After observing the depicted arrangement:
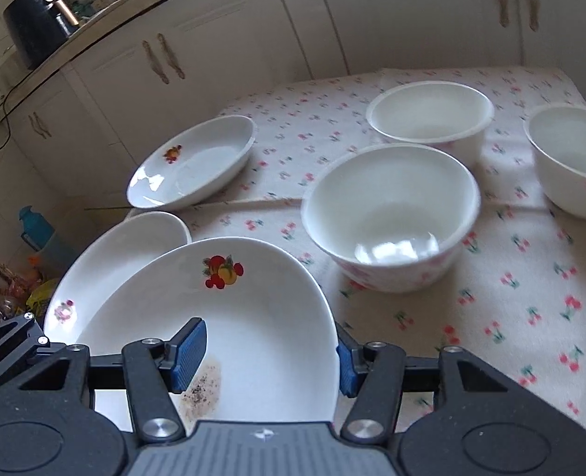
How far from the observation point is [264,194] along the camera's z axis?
0.356 m

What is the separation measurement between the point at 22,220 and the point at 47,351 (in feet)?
5.257

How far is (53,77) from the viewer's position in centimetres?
92.7

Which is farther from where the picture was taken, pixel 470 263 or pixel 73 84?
pixel 73 84

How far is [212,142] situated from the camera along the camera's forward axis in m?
0.470

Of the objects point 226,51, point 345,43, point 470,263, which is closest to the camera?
point 470,263

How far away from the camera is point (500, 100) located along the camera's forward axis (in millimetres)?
340

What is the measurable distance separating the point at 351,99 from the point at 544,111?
0.272 metres

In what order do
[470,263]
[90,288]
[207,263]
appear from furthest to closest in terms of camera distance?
[90,288] → [470,263] → [207,263]

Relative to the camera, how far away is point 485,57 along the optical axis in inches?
21.76

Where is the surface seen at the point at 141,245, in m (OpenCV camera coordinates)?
(-0.161, 0.007, 0.346)

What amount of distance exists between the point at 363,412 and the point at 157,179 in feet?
1.472

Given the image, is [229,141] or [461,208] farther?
[229,141]

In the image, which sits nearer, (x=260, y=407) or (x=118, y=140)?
(x=260, y=407)

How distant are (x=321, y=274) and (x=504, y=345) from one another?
14.1cm

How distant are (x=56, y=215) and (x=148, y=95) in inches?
43.11

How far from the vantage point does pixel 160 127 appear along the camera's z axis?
1003 millimetres

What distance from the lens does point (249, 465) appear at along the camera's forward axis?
46 millimetres

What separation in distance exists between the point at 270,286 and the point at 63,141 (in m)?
1.494

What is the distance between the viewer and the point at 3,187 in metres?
1.297

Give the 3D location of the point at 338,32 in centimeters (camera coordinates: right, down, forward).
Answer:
(10.2, -42.9, 63.1)

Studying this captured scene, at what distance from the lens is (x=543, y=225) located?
8.38 inches

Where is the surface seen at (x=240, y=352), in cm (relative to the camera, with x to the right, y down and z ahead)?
(-2.5, 5.6, 16.3)
